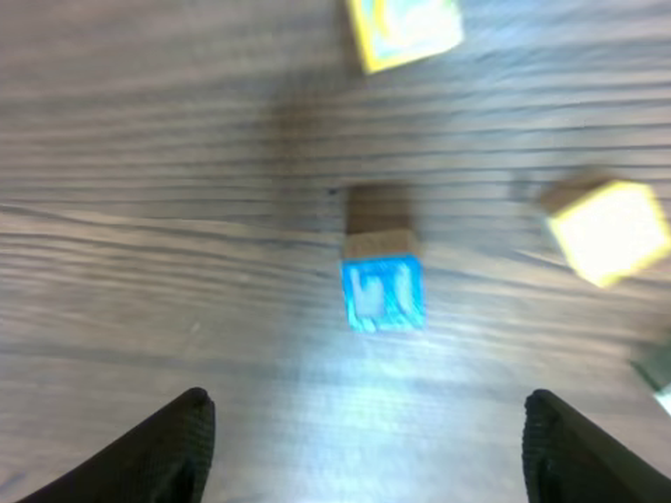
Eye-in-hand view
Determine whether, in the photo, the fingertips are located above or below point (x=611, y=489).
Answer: Above
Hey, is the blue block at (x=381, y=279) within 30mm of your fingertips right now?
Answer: No
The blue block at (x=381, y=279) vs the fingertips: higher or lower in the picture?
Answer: Higher
